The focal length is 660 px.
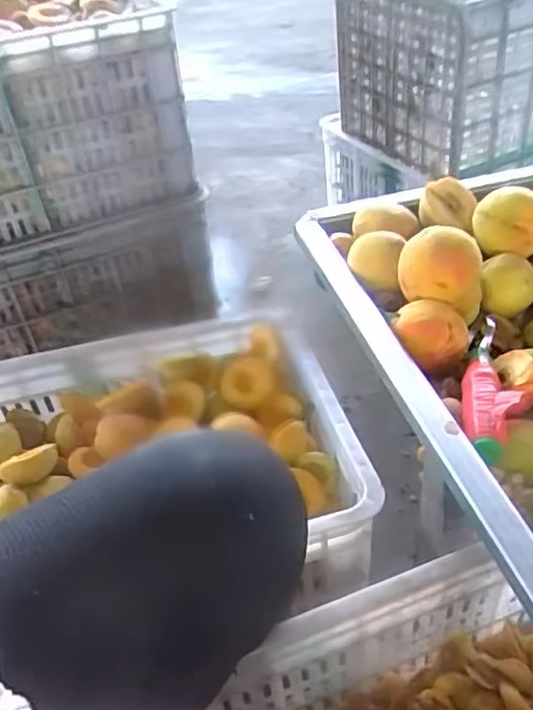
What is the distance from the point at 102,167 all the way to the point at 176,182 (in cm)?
12.6

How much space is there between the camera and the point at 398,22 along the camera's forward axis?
3.686 ft

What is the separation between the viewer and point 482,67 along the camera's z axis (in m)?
1.050

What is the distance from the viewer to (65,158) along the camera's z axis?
1044 mm

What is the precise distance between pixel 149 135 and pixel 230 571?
0.855 m

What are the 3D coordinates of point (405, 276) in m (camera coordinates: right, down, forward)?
(0.109, -0.060, 0.514)

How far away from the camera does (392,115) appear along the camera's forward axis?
121.3 centimetres

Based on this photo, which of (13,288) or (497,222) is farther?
(13,288)

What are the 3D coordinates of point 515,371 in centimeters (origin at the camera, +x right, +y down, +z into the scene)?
(17.4, 1.2, 45.2)

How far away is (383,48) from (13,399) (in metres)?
0.852

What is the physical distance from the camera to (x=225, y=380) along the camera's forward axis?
2.637 ft

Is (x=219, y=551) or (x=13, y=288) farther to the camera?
(x=13, y=288)

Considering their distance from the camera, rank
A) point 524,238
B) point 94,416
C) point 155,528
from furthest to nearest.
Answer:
point 94,416
point 524,238
point 155,528

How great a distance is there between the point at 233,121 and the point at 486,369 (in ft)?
6.794

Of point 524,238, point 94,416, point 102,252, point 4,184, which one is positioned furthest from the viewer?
point 102,252

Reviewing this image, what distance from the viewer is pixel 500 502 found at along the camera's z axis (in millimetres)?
350

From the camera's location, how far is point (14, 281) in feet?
3.528

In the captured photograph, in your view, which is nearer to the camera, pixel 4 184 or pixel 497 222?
pixel 497 222

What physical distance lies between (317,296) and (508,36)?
1.887 ft

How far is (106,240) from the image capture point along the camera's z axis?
110.7 cm

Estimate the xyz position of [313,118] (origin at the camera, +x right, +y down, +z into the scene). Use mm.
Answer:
(157, -766, 2237)

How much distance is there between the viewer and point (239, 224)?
1735mm

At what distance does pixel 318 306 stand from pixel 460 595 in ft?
2.916
